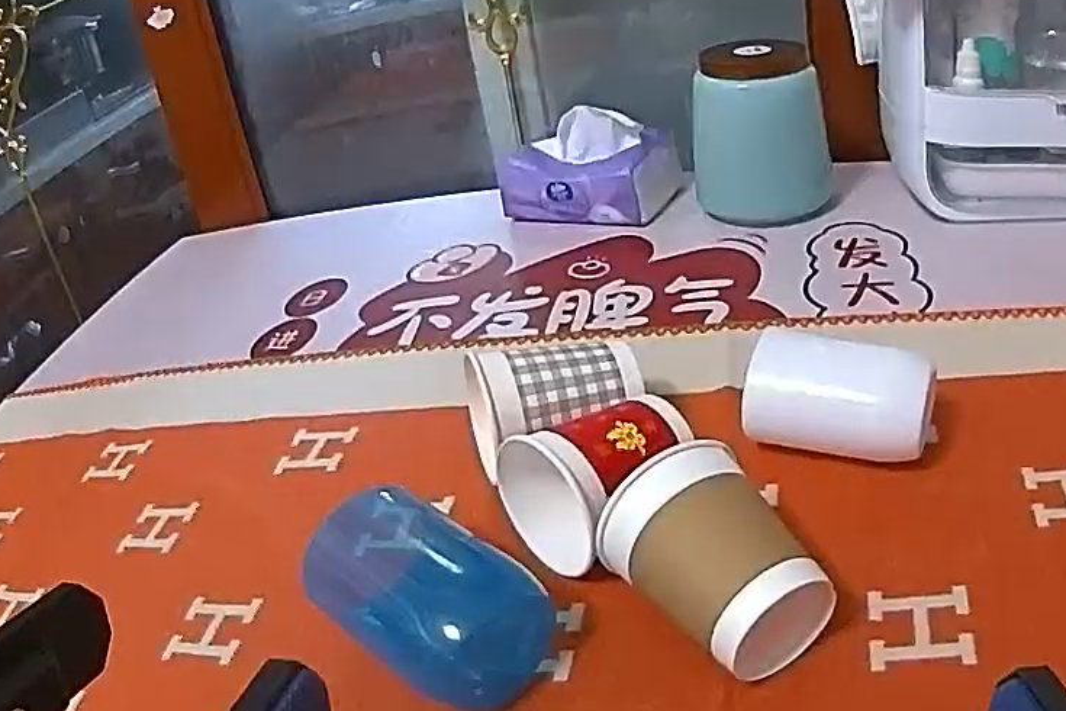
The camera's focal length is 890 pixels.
What width must the gripper clear to close on the teal canister? No need to be exact.
Answer:
11 cm
The blue cup @ [398, 575]: how wide? No need to be exact.
Answer:
7 cm
Depth reading at the tissue box @ [622, 189]? No need to be exact.
Answer:
73 cm
